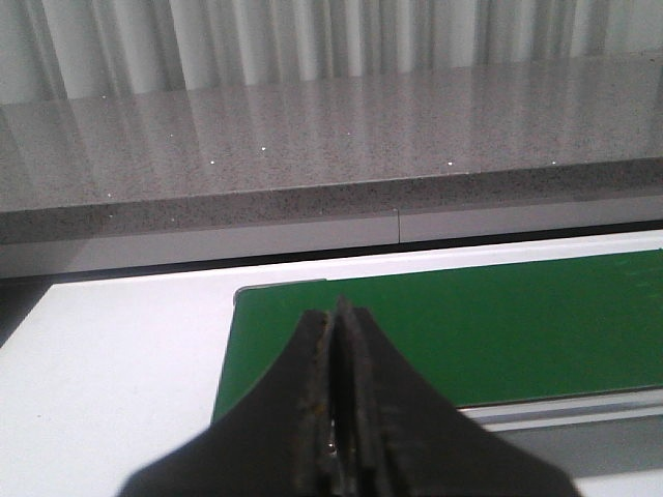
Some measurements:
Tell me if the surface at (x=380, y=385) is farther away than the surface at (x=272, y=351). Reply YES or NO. NO.
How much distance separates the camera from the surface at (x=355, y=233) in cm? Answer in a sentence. Along the camera's viewing axis, the surface at (x=355, y=233) is 60 cm out.
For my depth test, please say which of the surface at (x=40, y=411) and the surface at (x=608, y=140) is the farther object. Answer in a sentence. Comparing the surface at (x=40, y=411) with the surface at (x=608, y=140), the object at greater depth is the surface at (x=608, y=140).
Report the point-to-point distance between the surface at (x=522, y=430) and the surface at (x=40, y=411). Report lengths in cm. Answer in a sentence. A string stretched from the surface at (x=522, y=430) to the surface at (x=40, y=411) would measure 37 cm.
